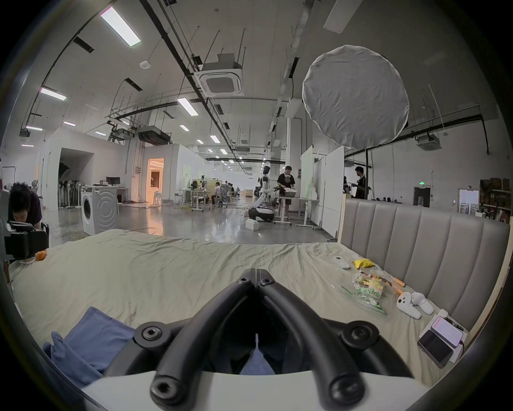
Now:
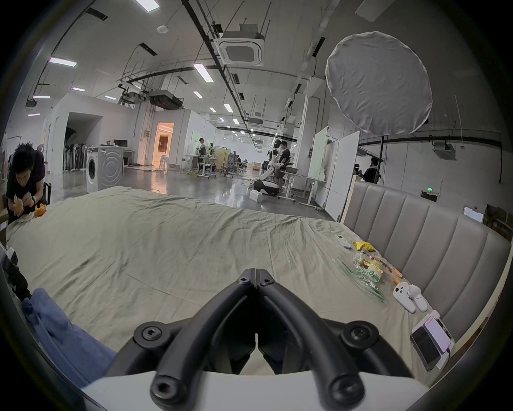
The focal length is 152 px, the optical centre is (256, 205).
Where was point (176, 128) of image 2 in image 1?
[167, 163]
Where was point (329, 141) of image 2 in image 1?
[315, 160]
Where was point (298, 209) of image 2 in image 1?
[295, 232]
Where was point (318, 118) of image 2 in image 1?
[303, 138]
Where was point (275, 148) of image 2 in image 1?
[264, 175]
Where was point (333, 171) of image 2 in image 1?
[324, 187]
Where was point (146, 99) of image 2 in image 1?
[134, 135]
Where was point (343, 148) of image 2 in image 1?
[330, 164]
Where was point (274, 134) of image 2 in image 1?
[262, 160]
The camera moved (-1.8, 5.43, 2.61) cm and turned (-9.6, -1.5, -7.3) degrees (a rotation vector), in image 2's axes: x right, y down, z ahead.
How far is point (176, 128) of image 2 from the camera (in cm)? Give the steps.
Match in image 1: (167, 163)
Lens distortion: too large to triangulate
Estimated depth ≈ 602.3 cm
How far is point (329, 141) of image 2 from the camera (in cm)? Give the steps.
Match in image 1: (315, 160)
Lens distortion: too large to triangulate
Estimated depth ≈ 380.6 cm
